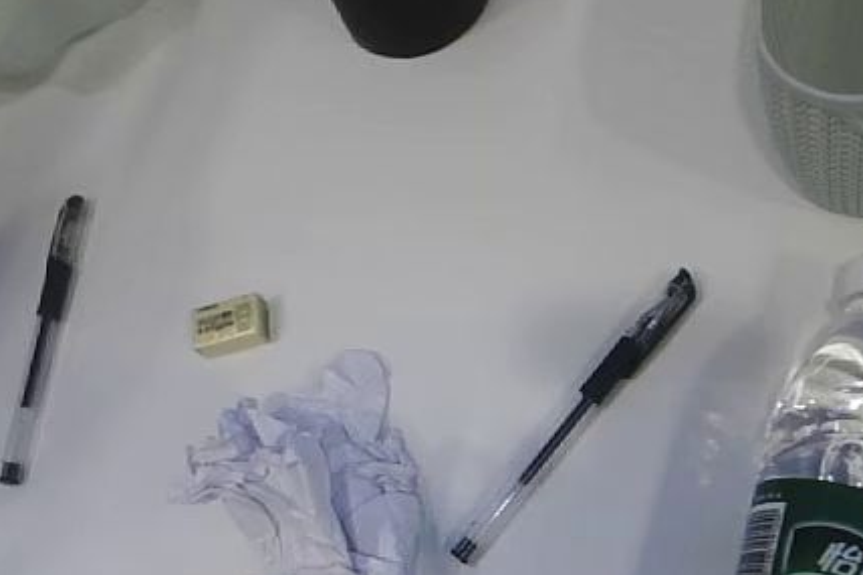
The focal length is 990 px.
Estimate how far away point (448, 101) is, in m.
0.48
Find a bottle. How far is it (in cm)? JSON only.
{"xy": [853, 481], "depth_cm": 31.1}
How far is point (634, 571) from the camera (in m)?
0.38
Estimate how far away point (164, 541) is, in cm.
43.0
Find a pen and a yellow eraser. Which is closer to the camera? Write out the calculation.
Pen: at (648, 333), depth ≈ 40.1 cm
Yellow eraser: at (226, 327), depth ≈ 45.0 cm
Comparison: 40.1 < 45.0
Closer: pen
